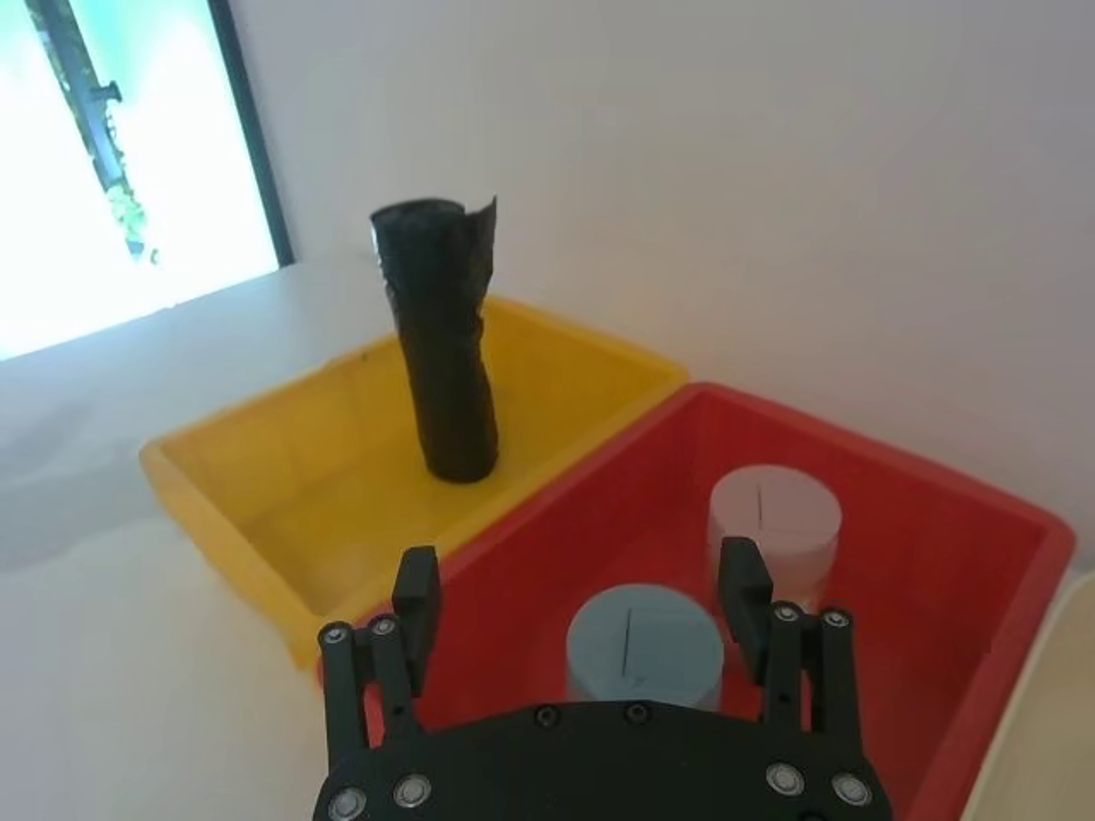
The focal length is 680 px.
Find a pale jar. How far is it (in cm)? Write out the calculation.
Position in the image: (774, 522)
Edge pixels: (710, 513), (835, 546)
Apparent span = √((835 − 710)² + (546 − 513)²) = 129 px
Actual span ≈ 4.7 cm
Distance from the camera = focal length × actual span / apparent span = 680 × 4.7 / 129 = 24.8 cm
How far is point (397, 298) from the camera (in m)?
0.341
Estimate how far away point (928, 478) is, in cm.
29.1
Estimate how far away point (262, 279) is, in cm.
69.5
